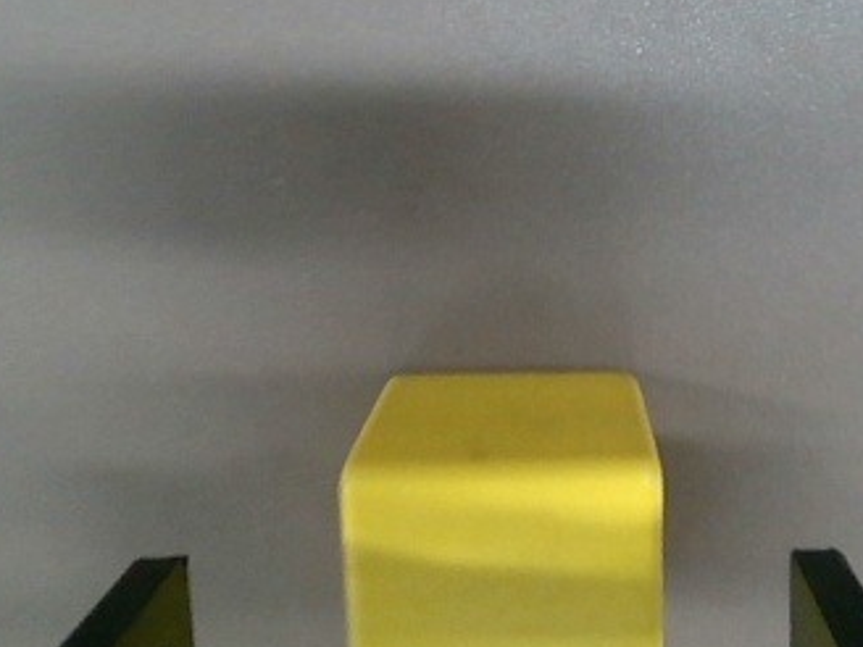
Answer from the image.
I'd like the distance from the camera to the yellow block located at 503,566. 15.4 centimetres
Lining up with the yellow block located at 503,566 — what's the left/right and up/down move for the gripper? 0.2 centimetres to the right / 0.6 centimetres up
